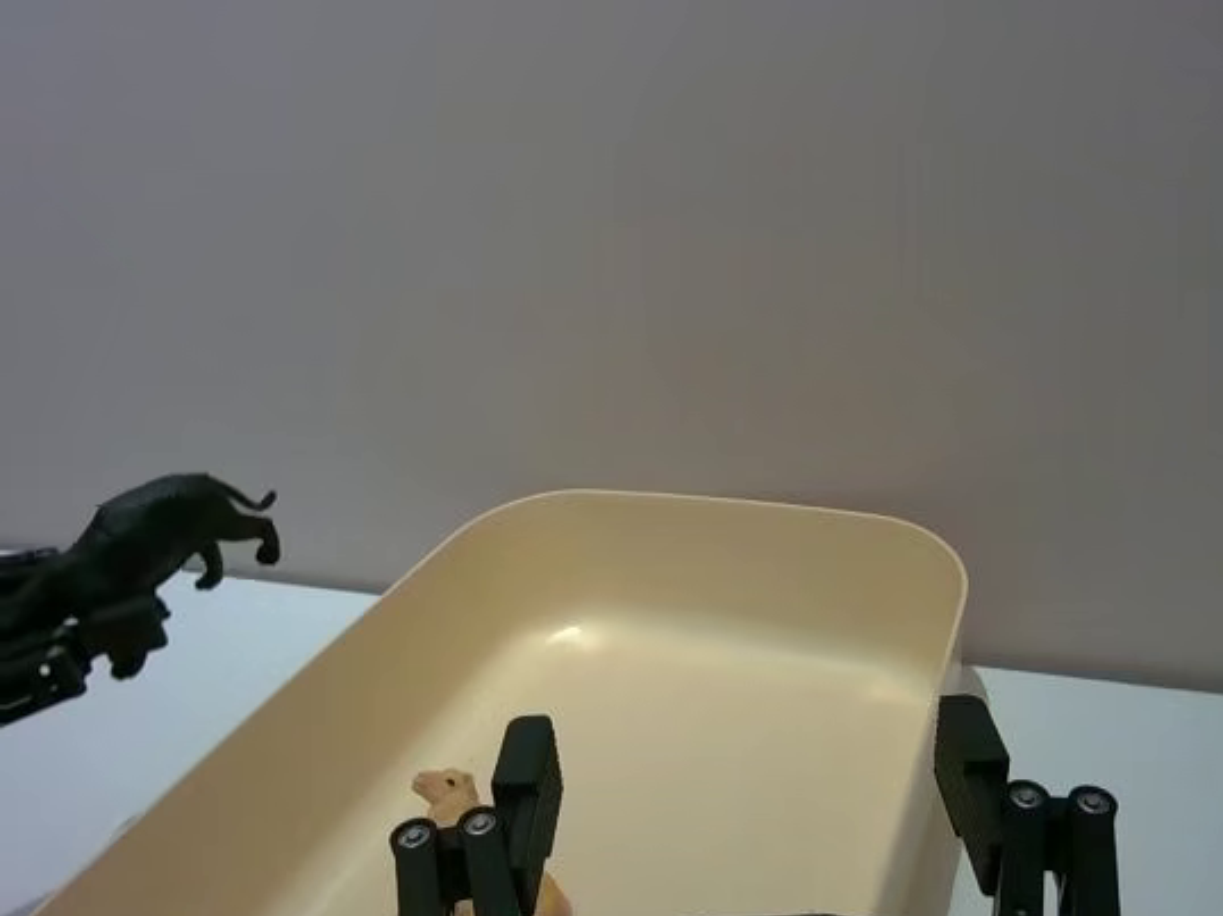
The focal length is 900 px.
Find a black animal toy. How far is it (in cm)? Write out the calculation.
Position in the image: (167, 535)
Edges: (91, 521), (157, 648)
Size in pixels = √((157 − 91)² + (648 − 521)²) = 143 px
True size ≈ 5.4 cm
Depth = focal length × true size ÷ size in pixels = 900 × 5.4 ÷ 143 = 34.0 cm
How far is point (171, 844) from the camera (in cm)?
31.6
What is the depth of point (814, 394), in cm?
36.6
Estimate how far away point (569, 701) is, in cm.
43.5
